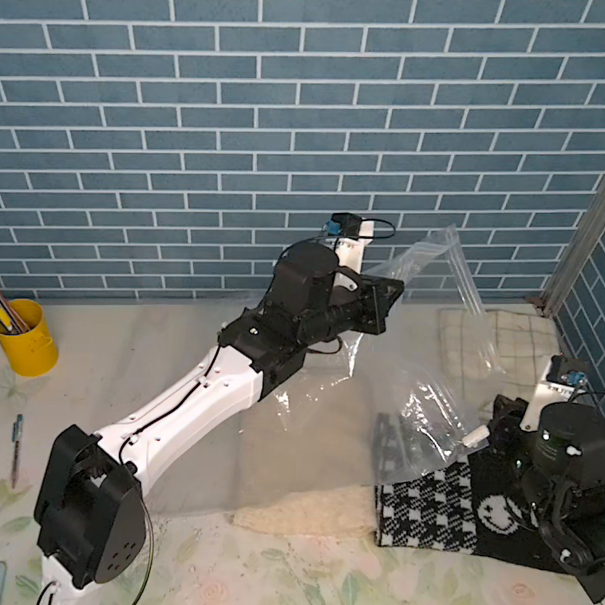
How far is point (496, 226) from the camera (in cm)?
112.4
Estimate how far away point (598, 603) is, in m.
0.533
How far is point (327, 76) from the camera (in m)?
0.903
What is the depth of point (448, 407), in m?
0.719
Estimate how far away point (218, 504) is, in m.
0.944
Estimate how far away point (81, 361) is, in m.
1.133
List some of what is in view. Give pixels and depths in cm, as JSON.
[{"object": "yellow pen cup", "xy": [32, 353], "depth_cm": 105.8}]
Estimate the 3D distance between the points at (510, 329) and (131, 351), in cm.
73.2
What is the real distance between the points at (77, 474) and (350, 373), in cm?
43.4
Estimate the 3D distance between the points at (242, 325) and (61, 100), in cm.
55.0
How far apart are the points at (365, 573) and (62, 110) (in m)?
0.861
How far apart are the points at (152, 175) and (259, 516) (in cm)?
61.0
